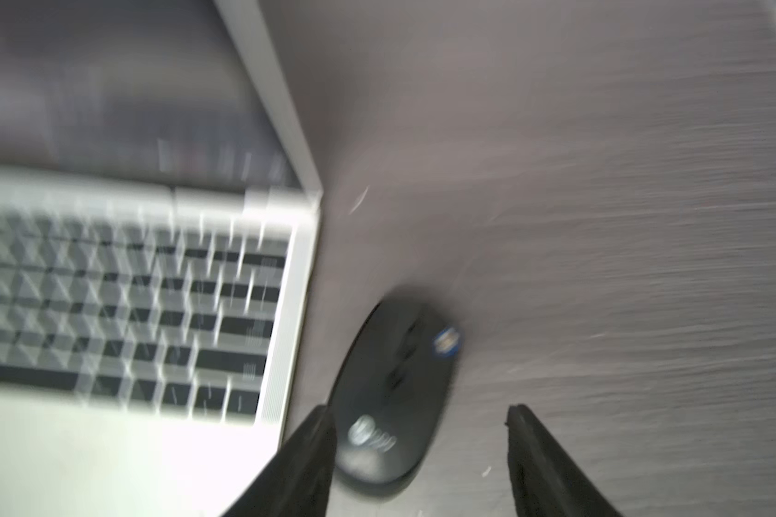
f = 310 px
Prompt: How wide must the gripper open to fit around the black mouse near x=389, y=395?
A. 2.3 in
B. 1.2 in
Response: A

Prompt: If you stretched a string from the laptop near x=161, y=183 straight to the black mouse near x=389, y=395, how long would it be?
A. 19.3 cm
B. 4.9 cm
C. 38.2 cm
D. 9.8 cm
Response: A

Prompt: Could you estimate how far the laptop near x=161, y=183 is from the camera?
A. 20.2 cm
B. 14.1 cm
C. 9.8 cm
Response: A

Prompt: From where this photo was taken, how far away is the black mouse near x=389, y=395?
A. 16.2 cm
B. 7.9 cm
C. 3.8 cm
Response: A

